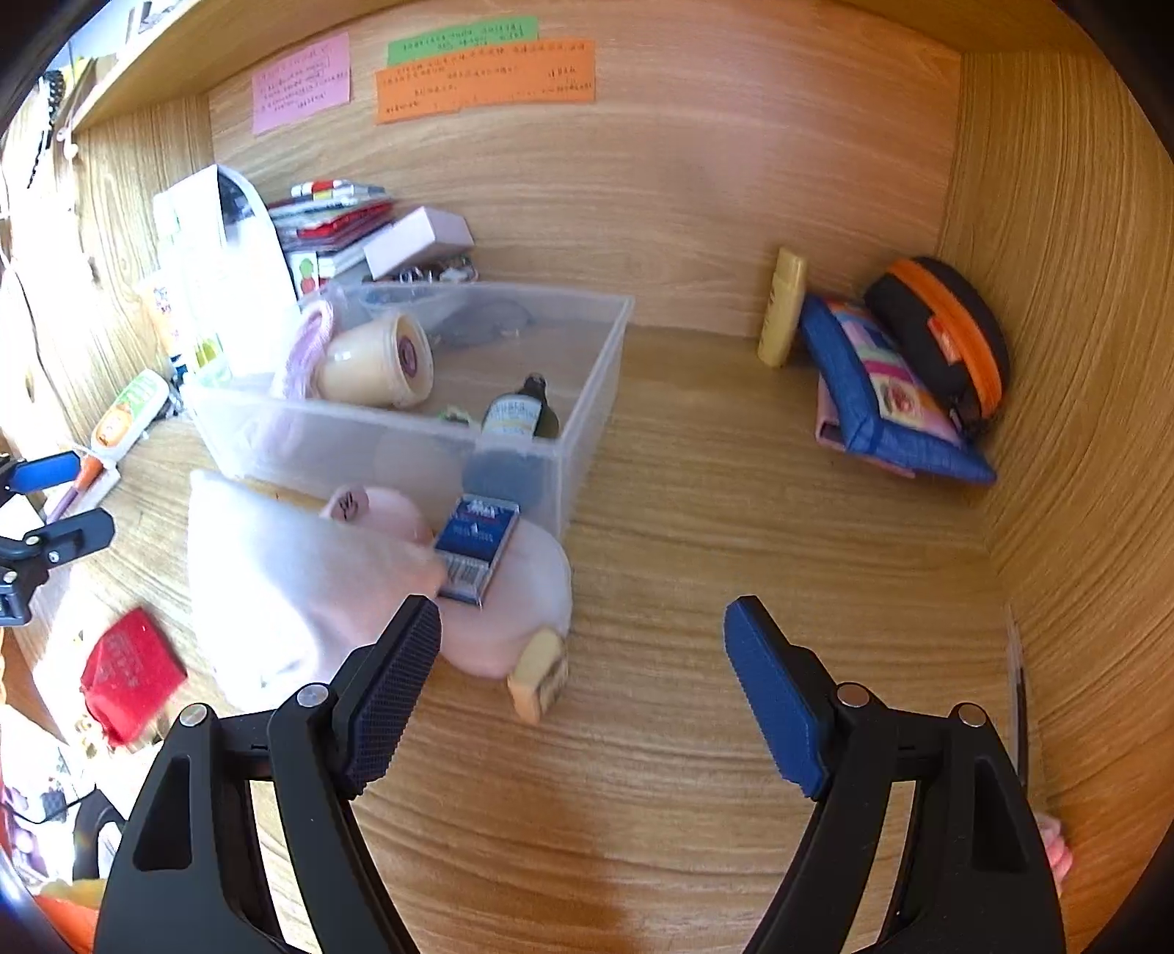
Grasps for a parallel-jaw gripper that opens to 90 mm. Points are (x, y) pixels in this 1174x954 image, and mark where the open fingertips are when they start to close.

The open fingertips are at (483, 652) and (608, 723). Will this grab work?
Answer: Yes

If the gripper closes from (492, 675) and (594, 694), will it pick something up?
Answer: Yes

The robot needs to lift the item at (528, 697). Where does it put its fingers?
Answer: [[504, 667], [580, 710]]

